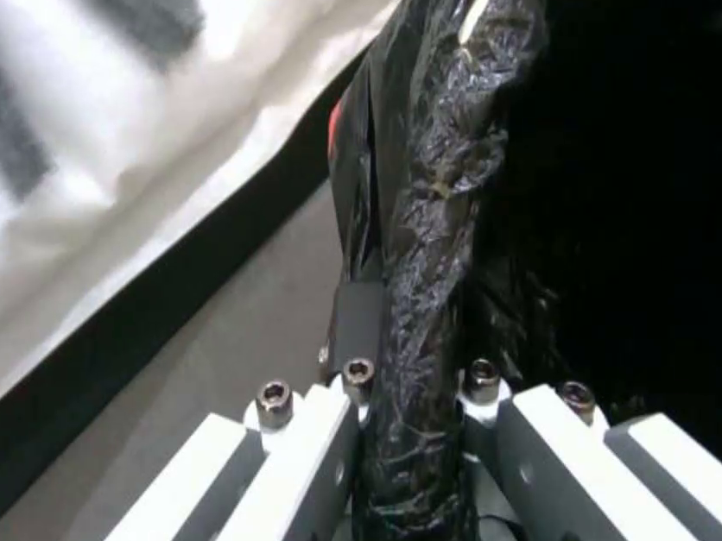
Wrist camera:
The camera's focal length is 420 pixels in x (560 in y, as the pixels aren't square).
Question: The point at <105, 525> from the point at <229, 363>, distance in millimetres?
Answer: 151 mm

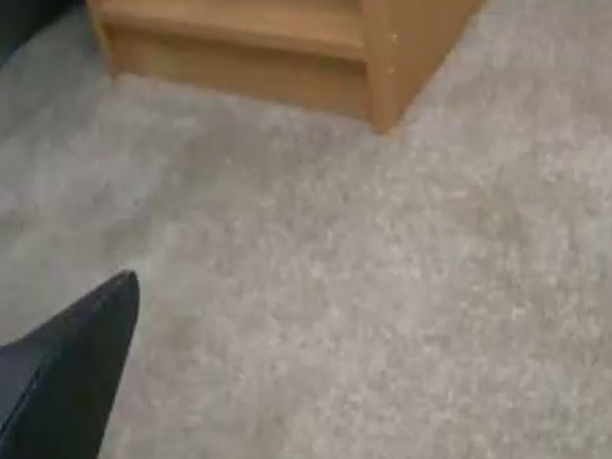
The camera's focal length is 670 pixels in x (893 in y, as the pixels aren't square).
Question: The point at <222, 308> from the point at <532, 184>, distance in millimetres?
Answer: 254 mm

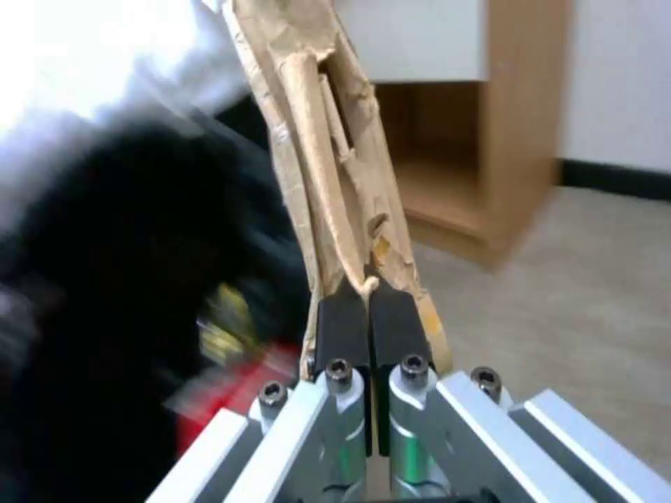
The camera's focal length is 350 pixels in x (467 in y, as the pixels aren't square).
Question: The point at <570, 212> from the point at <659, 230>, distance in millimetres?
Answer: 141 mm

